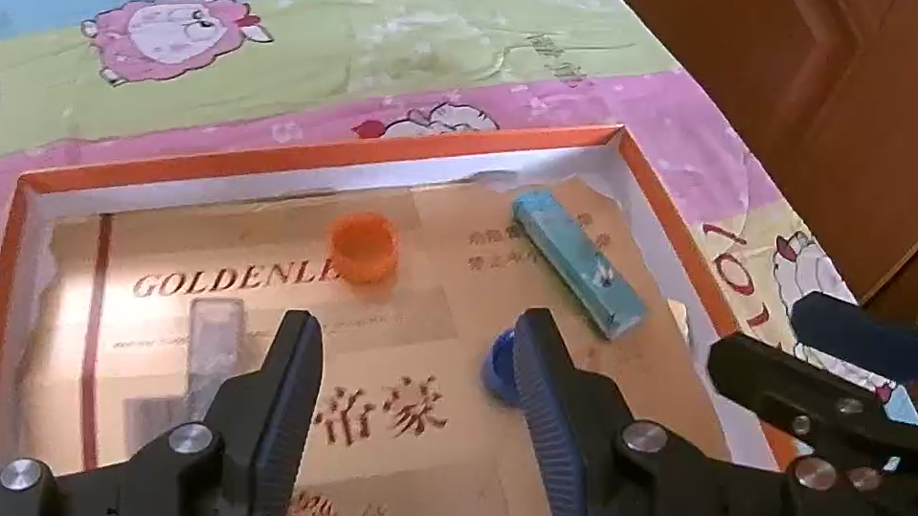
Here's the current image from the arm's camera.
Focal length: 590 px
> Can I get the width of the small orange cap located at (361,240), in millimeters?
29
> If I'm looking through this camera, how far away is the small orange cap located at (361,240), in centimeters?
25.2
